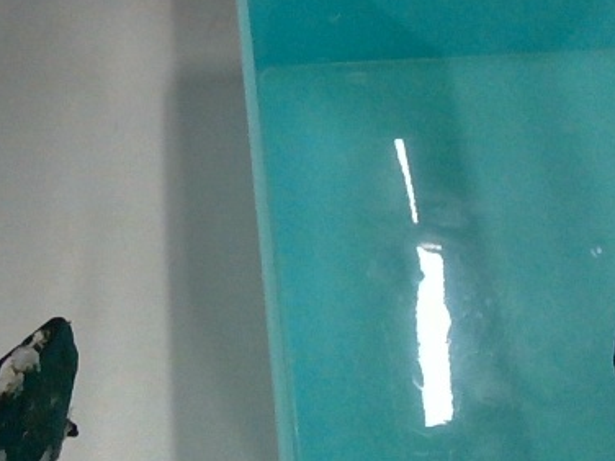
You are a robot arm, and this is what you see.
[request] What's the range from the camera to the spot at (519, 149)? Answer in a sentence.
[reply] The distance from the camera to the spot at (519, 149) is 318 millimetres.
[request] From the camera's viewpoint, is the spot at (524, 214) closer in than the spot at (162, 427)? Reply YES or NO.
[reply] NO.
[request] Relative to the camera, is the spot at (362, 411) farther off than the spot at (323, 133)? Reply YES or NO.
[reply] NO.
